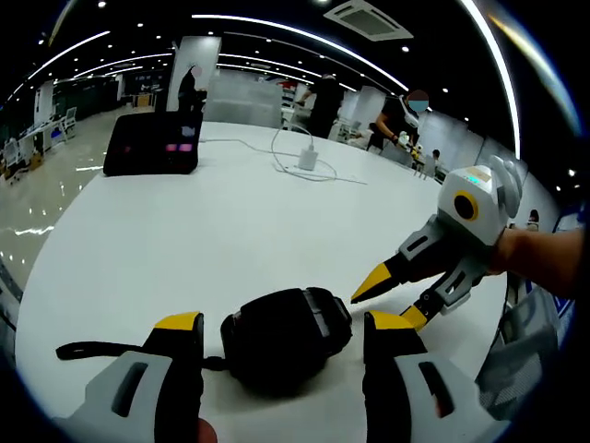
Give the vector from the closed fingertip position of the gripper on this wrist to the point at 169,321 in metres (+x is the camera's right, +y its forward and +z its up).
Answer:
(-0.067, -0.036, 0.007)

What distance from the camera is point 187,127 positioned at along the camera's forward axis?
34.3 cm

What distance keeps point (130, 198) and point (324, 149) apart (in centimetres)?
81.2

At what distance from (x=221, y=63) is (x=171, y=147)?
6352 millimetres

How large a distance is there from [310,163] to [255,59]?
20.645 ft

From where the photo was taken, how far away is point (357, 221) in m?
0.380

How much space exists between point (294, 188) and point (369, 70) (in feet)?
19.036

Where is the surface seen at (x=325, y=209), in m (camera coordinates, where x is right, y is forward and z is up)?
(0.072, 0.381, 0.029)

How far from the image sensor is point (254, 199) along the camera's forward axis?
347mm

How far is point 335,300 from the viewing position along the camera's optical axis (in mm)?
115

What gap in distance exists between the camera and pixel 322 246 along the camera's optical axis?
0.287 metres

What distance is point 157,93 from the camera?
328.6cm

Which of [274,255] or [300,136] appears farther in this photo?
[300,136]

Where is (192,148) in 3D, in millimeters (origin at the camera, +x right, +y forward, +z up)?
(-208, 359, 164)

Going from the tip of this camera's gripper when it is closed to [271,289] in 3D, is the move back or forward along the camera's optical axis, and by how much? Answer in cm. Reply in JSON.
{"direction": "forward", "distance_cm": 9.3}

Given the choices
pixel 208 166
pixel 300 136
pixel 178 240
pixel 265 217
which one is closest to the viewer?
pixel 178 240

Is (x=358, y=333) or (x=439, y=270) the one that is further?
(x=358, y=333)

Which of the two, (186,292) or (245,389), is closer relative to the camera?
(245,389)

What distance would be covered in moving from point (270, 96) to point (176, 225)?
1111 millimetres

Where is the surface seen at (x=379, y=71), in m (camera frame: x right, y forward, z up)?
(2.338, 3.512, 3.982)

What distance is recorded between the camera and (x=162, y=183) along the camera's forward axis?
1.044 feet

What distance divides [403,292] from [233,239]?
0.260 meters

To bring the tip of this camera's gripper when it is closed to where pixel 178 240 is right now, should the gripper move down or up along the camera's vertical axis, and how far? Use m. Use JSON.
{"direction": "up", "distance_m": 0.038}

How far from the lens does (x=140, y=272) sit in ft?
0.556

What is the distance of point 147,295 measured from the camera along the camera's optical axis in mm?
153

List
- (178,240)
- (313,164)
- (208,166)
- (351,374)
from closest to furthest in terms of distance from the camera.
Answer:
1. (351,374)
2. (178,240)
3. (208,166)
4. (313,164)

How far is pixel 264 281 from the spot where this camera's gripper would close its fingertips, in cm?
10.5
